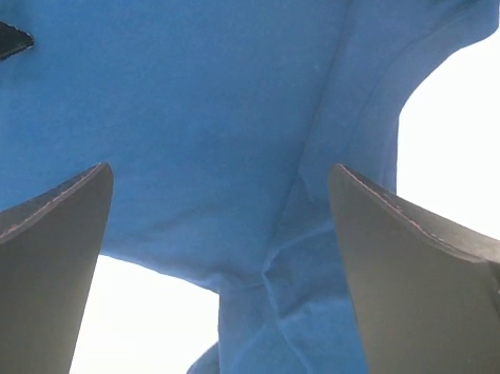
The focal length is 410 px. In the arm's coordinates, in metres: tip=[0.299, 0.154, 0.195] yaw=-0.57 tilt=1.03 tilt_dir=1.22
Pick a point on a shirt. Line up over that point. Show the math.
Shirt: pixel (146, 26)
Going straight down, the gripper lands at: (301, 172)
Gap right in the picture ~ -0.140 m
Gap up in the picture ~ 0.136 m
Picture right, in the arm's axes = (cos(yaw), sin(yaw)) = (cos(-0.57), sin(-0.57)) = (0.842, -0.540)
Picture up, in the arm's axes = (-sin(yaw), cos(yaw)) = (0.540, 0.842)
Move = gap right * picture right + gap up * picture up = -0.140 * (0.842, -0.540) + 0.136 * (0.540, 0.842) = (-0.044, 0.190) m
Goal = tip + move = (0.299, 0.154) + (-0.044, 0.190) = (0.255, 0.344) m
Length of the move = sqrt((-0.044)**2 + 0.190**2) = 0.195 m
Lined up to begin with (within 0.02 m)? 0.195 >= 0.02, so no
